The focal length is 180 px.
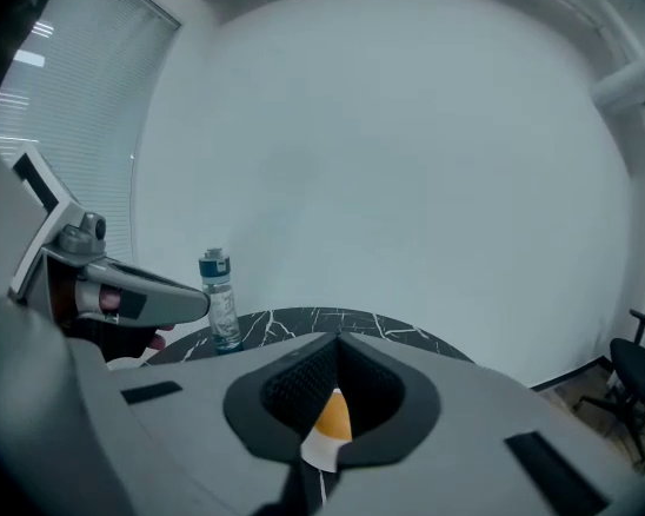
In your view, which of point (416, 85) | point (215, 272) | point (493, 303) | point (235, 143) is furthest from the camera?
point (235, 143)

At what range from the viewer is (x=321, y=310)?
2.152 feet

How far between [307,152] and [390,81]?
0.469m

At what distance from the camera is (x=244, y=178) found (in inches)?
28.46

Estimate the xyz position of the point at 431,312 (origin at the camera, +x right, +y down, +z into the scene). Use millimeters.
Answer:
(440, 233, 638)

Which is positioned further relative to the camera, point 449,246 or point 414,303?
point 414,303

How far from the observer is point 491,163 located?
459mm

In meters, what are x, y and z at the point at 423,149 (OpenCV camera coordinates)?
(0.372, -0.409, 0.532)

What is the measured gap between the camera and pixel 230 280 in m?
0.396

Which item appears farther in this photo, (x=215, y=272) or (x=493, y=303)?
(x=493, y=303)

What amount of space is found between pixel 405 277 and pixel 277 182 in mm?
645

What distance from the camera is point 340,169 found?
0.630 meters

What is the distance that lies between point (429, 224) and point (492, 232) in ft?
0.920

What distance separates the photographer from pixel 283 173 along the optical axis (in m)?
0.682

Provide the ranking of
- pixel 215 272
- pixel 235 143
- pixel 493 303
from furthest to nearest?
1. pixel 235 143
2. pixel 493 303
3. pixel 215 272

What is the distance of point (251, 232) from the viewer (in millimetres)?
748

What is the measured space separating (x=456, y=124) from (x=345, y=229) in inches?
24.58

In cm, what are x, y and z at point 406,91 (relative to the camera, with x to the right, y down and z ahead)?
(32.3, -67.1, 49.1)

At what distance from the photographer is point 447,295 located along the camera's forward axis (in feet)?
1.995

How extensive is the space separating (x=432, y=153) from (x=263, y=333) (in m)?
0.851

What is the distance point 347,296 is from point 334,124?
700 mm

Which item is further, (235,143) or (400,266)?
(235,143)

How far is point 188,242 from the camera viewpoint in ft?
2.570
